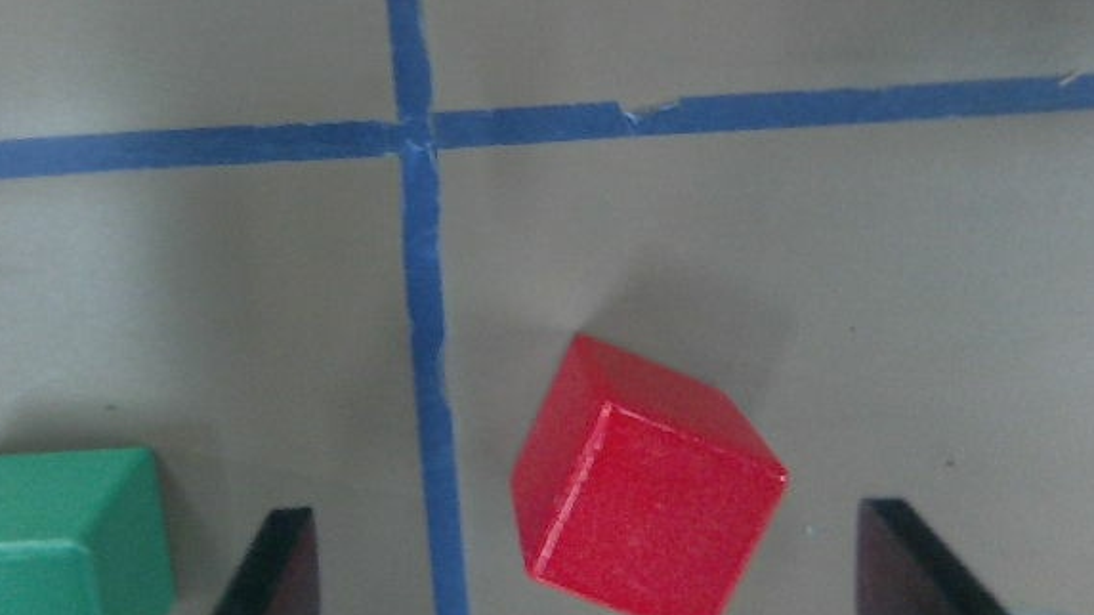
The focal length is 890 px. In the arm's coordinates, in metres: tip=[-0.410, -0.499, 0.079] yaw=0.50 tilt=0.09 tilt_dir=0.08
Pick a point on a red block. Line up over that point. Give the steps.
Red block: pixel (648, 486)
Where the gripper would land: (530, 363)
Error right in the picture ≈ 0.023 m
Error up in the picture ≈ -0.016 m
Picture right, in the arm's axes = (cos(yaw), sin(yaw)) = (cos(0.50), sin(0.50)) = (0.878, 0.479)
Picture up, in the arm's axes = (-sin(yaw), cos(yaw)) = (-0.479, 0.878)
Move = error right · picture right + error up · picture up = 0.023 · (0.878, 0.479) + (-0.016) · (-0.479, 0.878) = (0.028, -0.003) m
Goal = tip + move = (-0.410, -0.499) + (0.028, -0.003) = (-0.382, -0.502) m
Length of the move = √(0.028² + (-0.003)²) = 0.028 m
Lined up before moving (within 0.02 m)? 0.028 ≥ 0.02, so no
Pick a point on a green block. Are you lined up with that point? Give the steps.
Green block: pixel (37, 562)
Where the gripper would land: (530, 363)
Error right in the picture ≈ -0.115 m
Error up in the picture ≈ -0.024 m
Picture right, in the arm's axes = (cos(yaw), sin(yaw)) = (cos(0.50), sin(0.50)) = (0.878, 0.479)
Picture up, in the arm's axes = (-sin(yaw), cos(yaw)) = (-0.479, 0.878)
Move = error right · picture right + error up · picture up = -0.115 · (0.878, 0.479) + (-0.024) · (-0.479, 0.878) = (-0.089, -0.076) m
Goal = tip + move = (-0.410, -0.499) + (-0.089, -0.076) = (-0.499, -0.575) m
Length of the move = √((-0.089)² + (-0.076)²) = 0.117 m
Lined up (within 0.02 m)? 0.117 ≥ 0.02, so no
